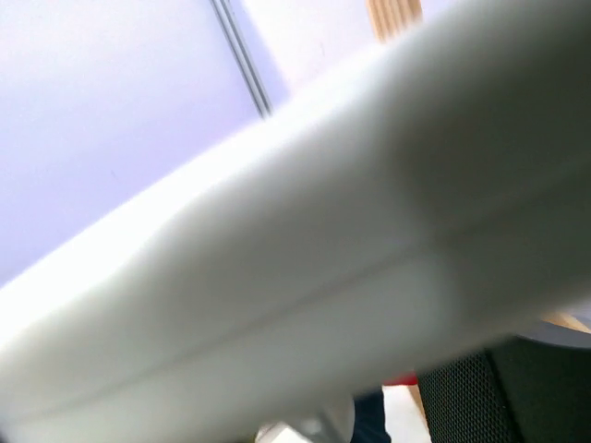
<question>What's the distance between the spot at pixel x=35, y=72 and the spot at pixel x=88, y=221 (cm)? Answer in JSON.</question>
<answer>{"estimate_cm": 29.1}</answer>
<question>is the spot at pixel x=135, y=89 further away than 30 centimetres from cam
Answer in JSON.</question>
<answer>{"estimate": true}</answer>
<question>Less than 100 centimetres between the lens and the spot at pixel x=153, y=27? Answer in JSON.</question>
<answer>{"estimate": true}</answer>
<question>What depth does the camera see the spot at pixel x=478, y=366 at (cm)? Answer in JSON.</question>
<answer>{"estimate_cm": 8.2}</answer>
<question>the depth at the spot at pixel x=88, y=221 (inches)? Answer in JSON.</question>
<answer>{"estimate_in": 29.3}</answer>
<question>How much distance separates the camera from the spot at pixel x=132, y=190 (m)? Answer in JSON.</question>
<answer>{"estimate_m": 0.780}</answer>
